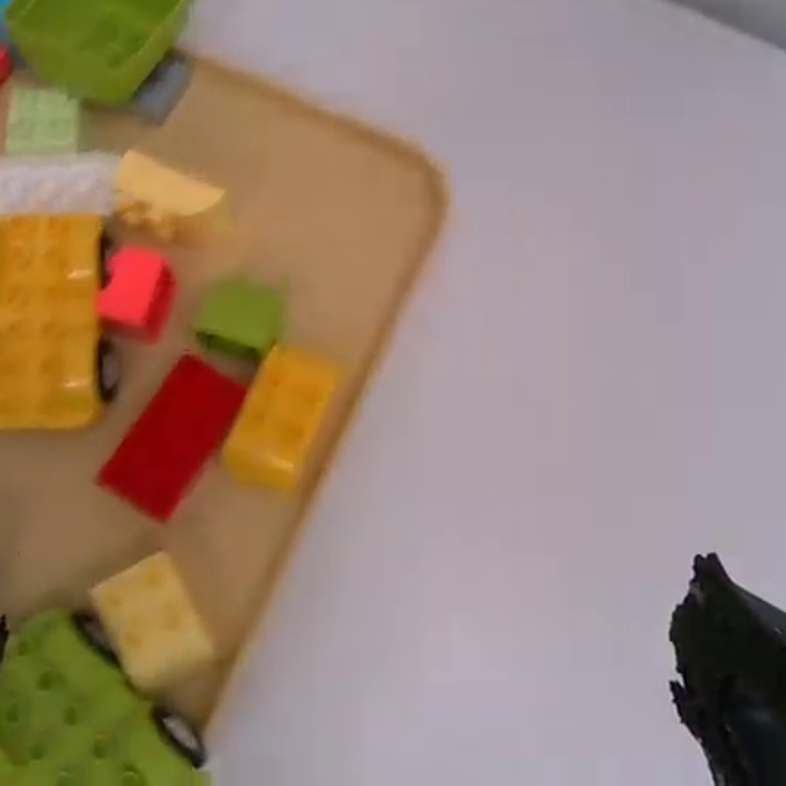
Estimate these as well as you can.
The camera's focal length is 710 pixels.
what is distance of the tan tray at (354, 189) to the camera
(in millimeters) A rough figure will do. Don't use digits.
Three hundred forty-two millimetres
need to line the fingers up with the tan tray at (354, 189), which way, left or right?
Right
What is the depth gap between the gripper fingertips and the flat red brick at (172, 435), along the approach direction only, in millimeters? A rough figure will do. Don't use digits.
One hundred seventy-nine millimetres
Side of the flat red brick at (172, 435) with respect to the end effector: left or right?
Left
